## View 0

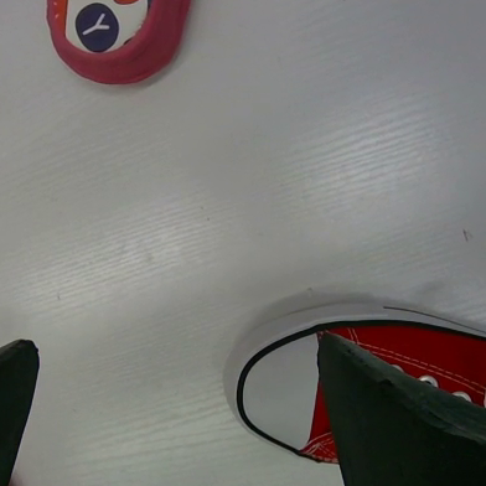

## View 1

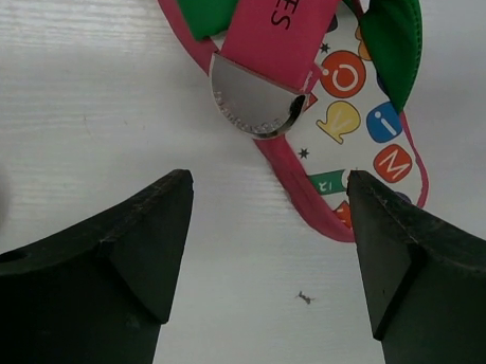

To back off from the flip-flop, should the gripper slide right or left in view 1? left
